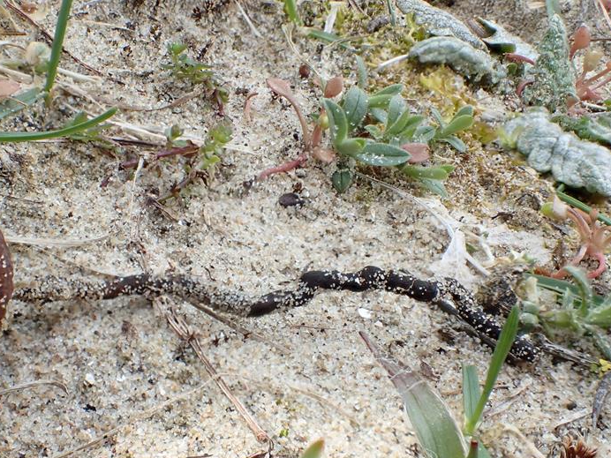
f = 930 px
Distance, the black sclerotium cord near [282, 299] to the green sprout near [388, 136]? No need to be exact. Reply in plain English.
The segment joining the black sclerotium cord near [282, 299] and the green sprout near [388, 136] has a length of 4 cm.
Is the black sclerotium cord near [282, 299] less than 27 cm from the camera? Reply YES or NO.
YES
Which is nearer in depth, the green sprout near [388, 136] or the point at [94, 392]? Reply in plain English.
The green sprout near [388, 136] and the point at [94, 392] differ in depth, and the closer of them is the point at [94, 392].
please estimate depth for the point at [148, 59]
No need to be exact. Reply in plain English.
The point at [148, 59] appears at a camera distance of 16 cm.
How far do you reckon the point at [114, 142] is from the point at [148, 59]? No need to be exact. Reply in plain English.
The actual distance between the point at [114, 142] and the point at [148, 59] is close to 2 cm.
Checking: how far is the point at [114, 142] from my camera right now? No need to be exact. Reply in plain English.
The point at [114, 142] is at a depth of 14 cm.
